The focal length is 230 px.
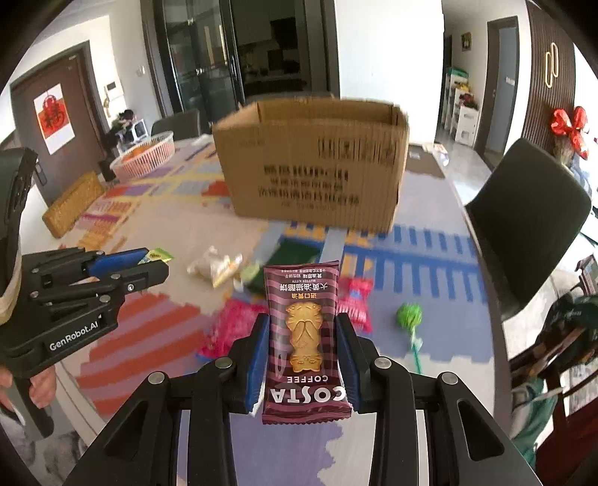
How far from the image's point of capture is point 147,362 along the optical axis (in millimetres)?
199

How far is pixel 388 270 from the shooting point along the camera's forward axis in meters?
0.260

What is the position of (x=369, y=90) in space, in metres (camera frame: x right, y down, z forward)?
(0.386, -0.967, 1.040)

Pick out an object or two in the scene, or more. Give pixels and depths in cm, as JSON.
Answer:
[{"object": "slippery Costa biscuit", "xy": [303, 337], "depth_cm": 10.7}]

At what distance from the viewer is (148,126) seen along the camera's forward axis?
1590mm

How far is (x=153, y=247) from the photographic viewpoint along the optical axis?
329 millimetres

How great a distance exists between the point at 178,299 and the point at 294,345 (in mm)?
215

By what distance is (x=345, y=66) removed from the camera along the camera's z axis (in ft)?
3.151

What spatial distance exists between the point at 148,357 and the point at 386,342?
0.259 metres

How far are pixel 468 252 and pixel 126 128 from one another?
2.515 meters

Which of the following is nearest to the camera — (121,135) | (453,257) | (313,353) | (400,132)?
(313,353)

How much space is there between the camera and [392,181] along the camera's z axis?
233 millimetres

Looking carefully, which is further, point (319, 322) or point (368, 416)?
point (368, 416)

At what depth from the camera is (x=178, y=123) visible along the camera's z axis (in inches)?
31.18

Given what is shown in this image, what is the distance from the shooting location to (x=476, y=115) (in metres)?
2.059

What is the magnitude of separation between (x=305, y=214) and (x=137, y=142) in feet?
7.490

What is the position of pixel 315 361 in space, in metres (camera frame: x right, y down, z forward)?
(0.006, 0.048, 0.099)

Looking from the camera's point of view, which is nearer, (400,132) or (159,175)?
(400,132)
